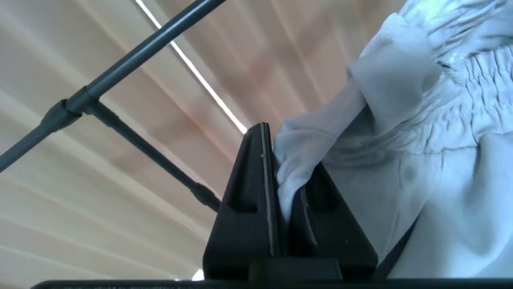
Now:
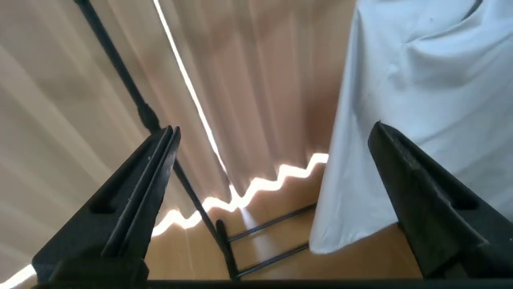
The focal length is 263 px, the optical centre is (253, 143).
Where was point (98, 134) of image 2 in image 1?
[172, 189]
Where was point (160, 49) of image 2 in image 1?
[205, 106]
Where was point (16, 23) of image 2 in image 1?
[87, 122]
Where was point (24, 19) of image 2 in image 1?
[91, 117]
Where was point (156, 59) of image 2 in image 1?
[204, 114]
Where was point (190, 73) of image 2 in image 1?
[238, 120]
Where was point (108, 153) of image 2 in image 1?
[184, 203]
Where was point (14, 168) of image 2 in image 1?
[116, 228]
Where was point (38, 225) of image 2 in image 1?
[146, 266]
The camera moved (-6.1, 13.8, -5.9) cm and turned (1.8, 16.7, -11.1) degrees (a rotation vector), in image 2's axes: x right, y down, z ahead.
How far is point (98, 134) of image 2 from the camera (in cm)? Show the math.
In image 1: (172, 189)
Lens distortion: small
Corrected for the turn = (172, 189) rotated by (-1.8, -16.7, 11.1) degrees = (66, 178)
Parallax in y = 178 - 134 = 44 px
Pixels from centre = 178 - 143 = 35 px
Depth = (focal length · move down - pixels from centre · move ahead) / parallax = (263 · 13.8 - 35 · (-5.9)) / 44 = (3629.4 - (-206.5)) / 44 = 3835.9 / 44 = 87.2 cm
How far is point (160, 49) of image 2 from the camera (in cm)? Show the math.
In image 1: (205, 106)
Lens distortion: small
Corrected for the turn = (205, 106) rotated by (-1.8, -16.7, 11.1) degrees = (128, 94)
Parallax in y = 94 - 49 = 45 px
Pixels from centre = 94 - 143 = -49 px
Depth = (focal length · move down - pixels from centre · move ahead) / parallax = (263 · 13.8 - (-49) · (-5.9)) / 45 = (3629.4 - 289.1) / 45 = 3340.3 / 45 = 74.2 cm
